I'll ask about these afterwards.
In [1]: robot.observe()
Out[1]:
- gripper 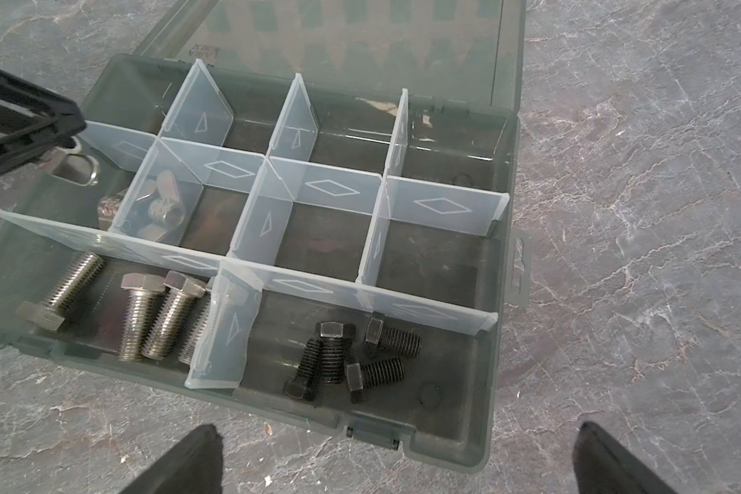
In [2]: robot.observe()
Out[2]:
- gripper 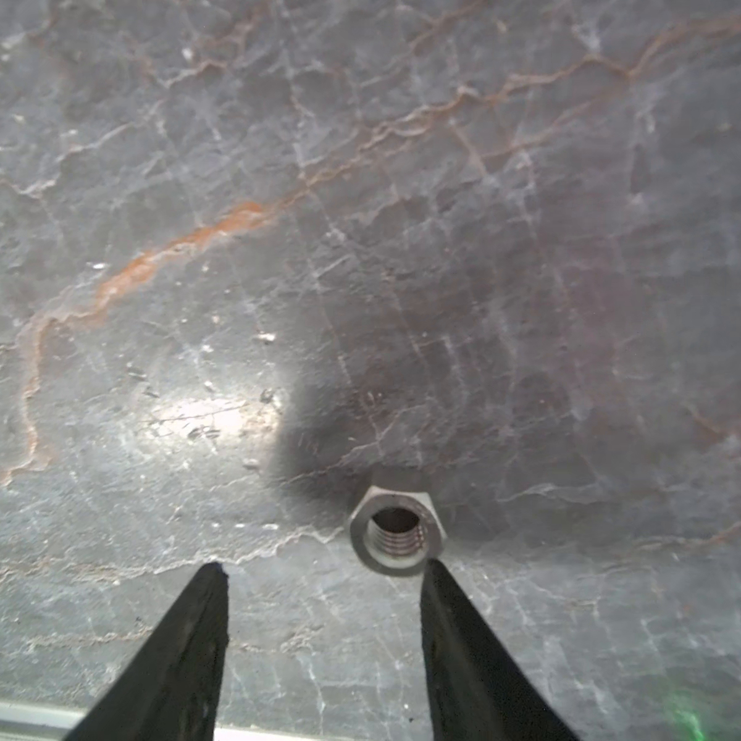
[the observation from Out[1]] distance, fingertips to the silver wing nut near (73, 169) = 11 in.
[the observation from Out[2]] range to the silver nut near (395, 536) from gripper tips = 1 in.
